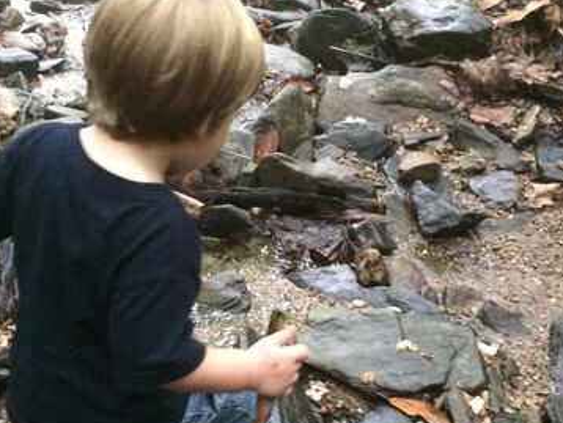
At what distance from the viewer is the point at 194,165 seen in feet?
5.33

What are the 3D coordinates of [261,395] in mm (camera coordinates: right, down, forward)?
(-46, 446, 1776)

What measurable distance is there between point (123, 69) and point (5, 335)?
193cm

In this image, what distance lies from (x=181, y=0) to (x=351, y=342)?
6.43 feet

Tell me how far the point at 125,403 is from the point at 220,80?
76 centimetres

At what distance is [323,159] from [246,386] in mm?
2856

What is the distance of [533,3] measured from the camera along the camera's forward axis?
17.4ft

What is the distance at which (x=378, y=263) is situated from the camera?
3584 millimetres

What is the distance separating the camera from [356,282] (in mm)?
3567

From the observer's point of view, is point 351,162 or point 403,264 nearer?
point 403,264

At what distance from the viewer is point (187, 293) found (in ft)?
4.85

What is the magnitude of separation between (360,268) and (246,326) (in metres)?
0.69

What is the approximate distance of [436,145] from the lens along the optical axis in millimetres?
4650

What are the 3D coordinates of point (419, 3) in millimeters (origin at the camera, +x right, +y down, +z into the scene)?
(1041, -1569, 5476)

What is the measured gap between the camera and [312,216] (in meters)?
3.99

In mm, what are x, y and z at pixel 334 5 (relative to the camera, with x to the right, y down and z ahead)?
(487, -1890, 6713)

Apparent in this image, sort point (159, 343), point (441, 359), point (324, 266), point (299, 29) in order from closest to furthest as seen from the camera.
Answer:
1. point (159, 343)
2. point (441, 359)
3. point (324, 266)
4. point (299, 29)

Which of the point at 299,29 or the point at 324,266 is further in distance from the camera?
the point at 299,29

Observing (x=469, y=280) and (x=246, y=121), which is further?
(x=246, y=121)

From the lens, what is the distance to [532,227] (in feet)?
13.2

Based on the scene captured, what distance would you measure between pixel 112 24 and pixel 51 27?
4.82 m

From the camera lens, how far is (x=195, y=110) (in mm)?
1462

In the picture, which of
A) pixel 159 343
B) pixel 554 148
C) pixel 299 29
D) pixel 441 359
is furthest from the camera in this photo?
pixel 299 29
